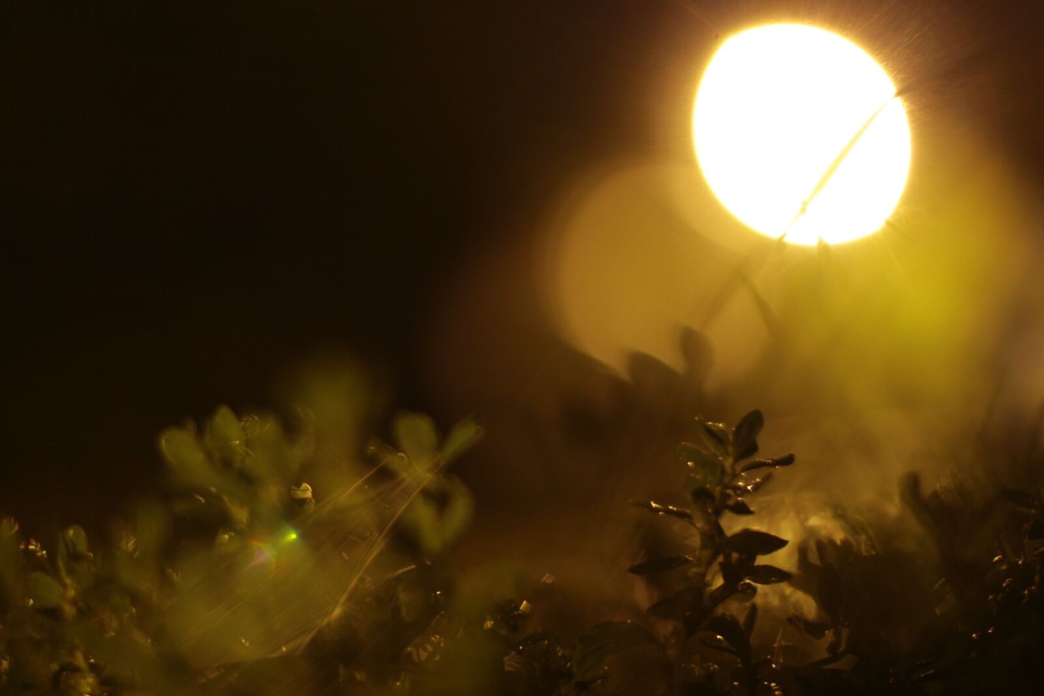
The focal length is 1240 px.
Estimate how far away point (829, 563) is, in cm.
17.7
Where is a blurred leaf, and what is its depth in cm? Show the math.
Pixel: (605, 647)
Edges: (572, 669), (641, 626)
Span in pixels = sqrt((641 - 572)^2 + (669 - 626)^2) = 81 px
Actual span: about 1.1 cm
Distance = focal length * actual span / span in pixels = 1240 * 1.1 / 81 = 16.8 cm
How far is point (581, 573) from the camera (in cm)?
20.3
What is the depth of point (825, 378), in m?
0.212
